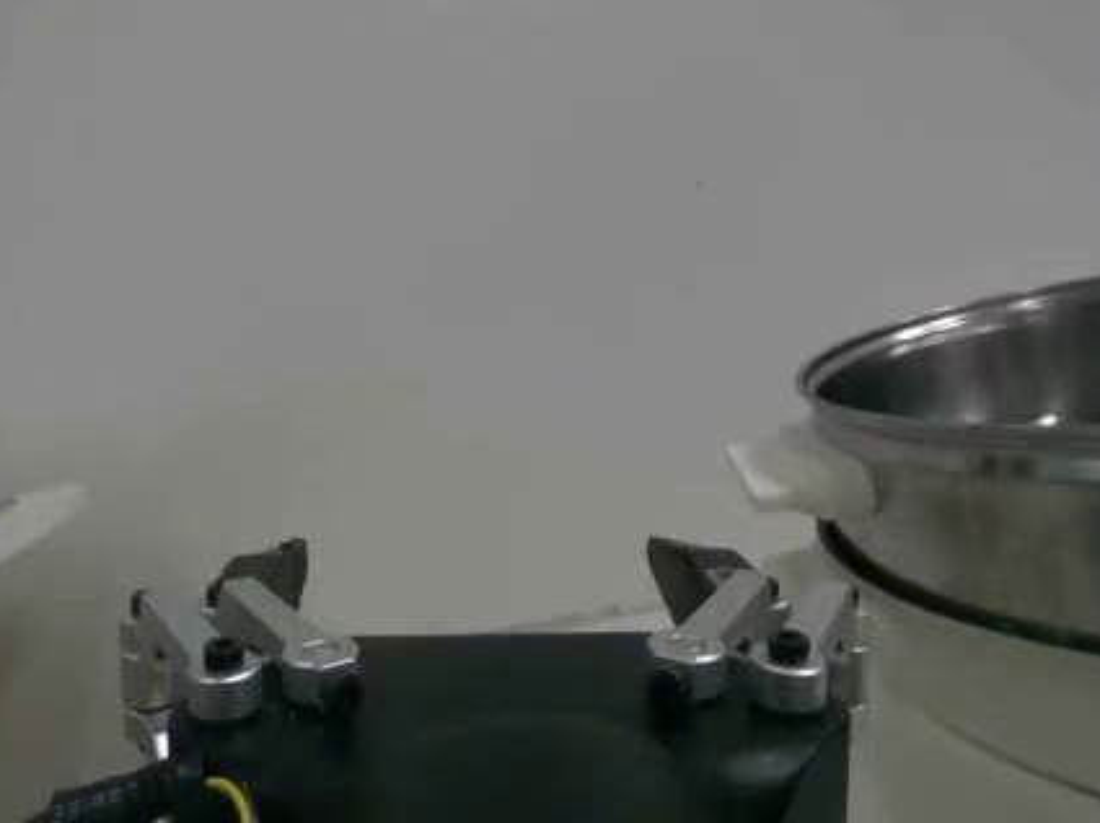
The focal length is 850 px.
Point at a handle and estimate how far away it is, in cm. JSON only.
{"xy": [798, 474], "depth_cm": 34.7}
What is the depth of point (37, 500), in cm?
62.8
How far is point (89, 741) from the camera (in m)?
0.76
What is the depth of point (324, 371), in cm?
70.5
